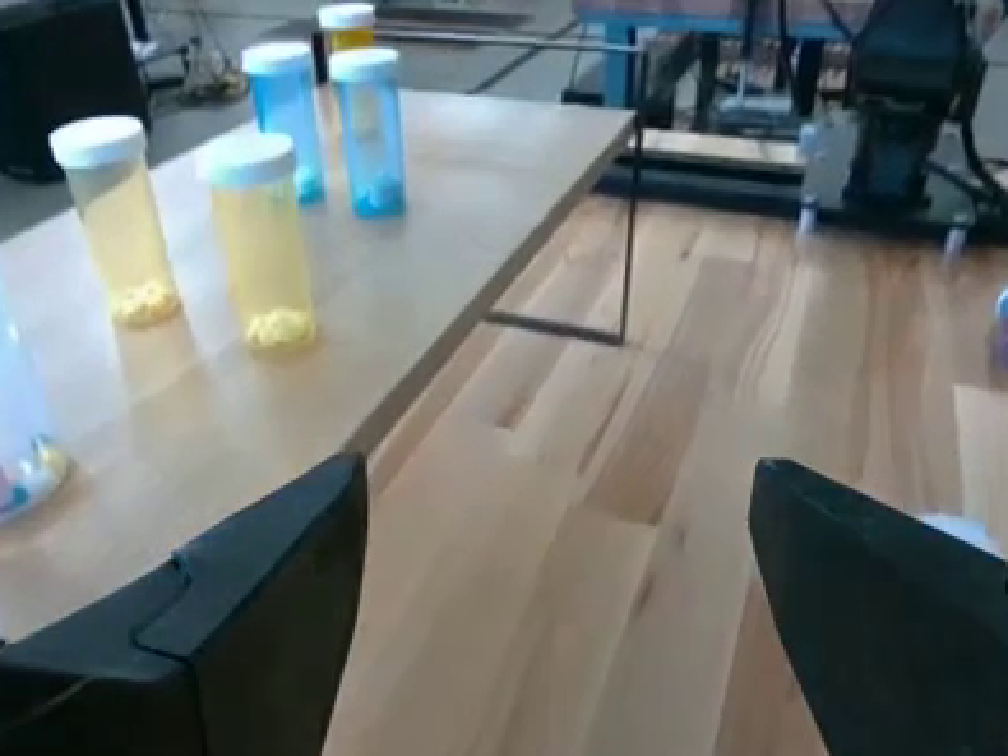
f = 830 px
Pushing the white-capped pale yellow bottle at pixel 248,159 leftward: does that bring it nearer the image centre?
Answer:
No.
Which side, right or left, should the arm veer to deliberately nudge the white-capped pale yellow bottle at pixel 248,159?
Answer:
Left.
